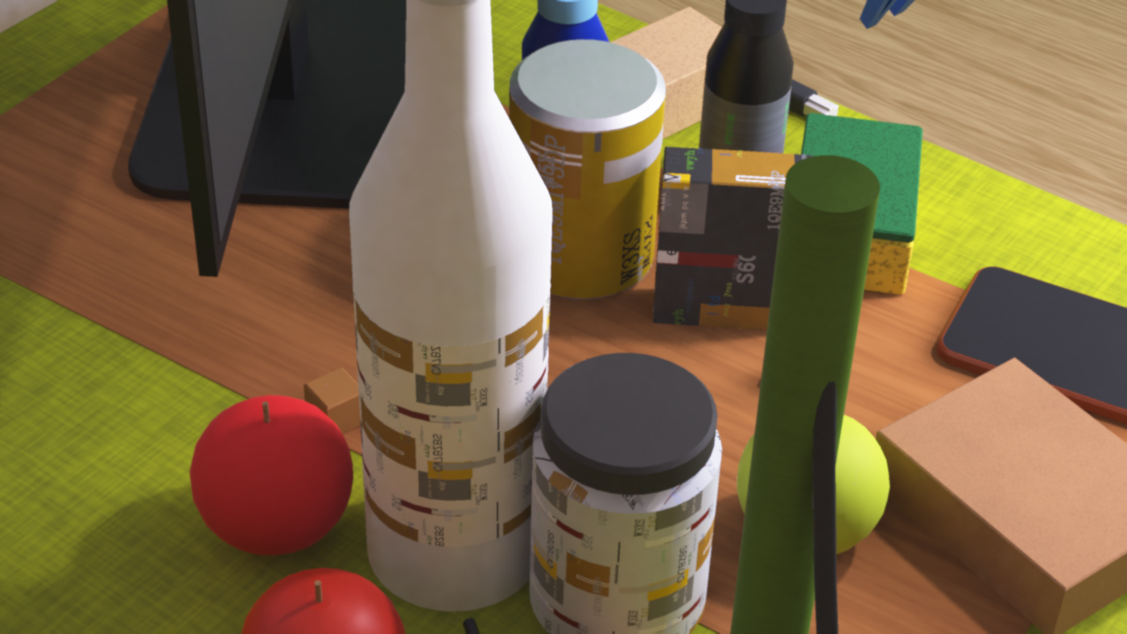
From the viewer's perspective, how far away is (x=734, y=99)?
3.366 ft

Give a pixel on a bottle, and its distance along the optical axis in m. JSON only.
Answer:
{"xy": [748, 80], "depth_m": 1.018}

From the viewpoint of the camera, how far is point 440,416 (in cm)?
79.3

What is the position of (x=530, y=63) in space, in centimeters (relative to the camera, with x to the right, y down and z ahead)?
(-1.6, -12.1, 98.2)

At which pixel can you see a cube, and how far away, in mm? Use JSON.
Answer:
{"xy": [336, 398], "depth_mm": 934}

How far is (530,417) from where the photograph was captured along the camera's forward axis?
817mm

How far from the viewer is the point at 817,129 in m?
1.067

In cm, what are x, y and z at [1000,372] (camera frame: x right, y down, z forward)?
(19.9, 2.6, 94.1)

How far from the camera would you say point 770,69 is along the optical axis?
3.338ft

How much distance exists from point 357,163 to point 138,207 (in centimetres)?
11.6

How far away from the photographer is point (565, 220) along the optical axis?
3.230 ft

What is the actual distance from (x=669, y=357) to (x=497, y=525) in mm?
182

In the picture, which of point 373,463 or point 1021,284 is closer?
point 373,463

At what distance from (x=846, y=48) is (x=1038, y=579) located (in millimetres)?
1564

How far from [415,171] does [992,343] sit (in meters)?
0.370

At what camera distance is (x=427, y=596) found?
0.863 meters

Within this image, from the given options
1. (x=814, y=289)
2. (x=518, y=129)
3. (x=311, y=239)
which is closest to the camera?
(x=814, y=289)

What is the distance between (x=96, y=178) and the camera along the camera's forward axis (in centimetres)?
108.6

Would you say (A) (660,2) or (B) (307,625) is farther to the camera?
(A) (660,2)
